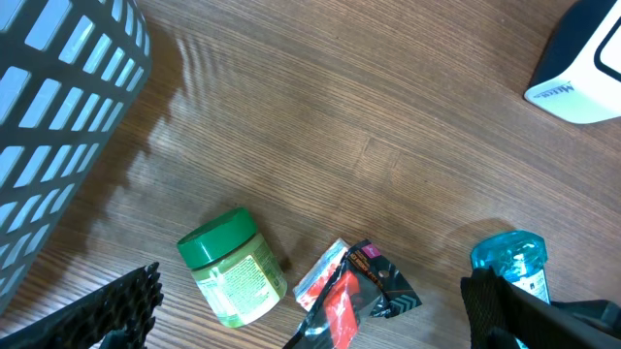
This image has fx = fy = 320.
Would you say pixel (372, 323) lies more than 20 cm from where the camera is? Reply YES or NO.
=> YES
distance pixel (449, 233) and pixel (104, 77)
I need it in centimeters.
=> 34.3
Estimate how far from the lens pixel (213, 262) is. I need it in centimeters.
=> 24.3
In terms of distance from the camera, does pixel (449, 233) exceed pixel (342, 274)? Reply YES or NO.
=> YES
Can you tell how far pixel (104, 77) is from the camera? I need it in centimeters.
=> 19.2
What is the depth value of pixel (215, 133)? I need it in centimeters.
=> 30.0
Pixel (595, 81) — depth? I need it in centimeters.
=> 29.2
What is the distance between pixel (213, 262) and pixel (595, 81), measured point to point? I need it in centimeters.
=> 37.8
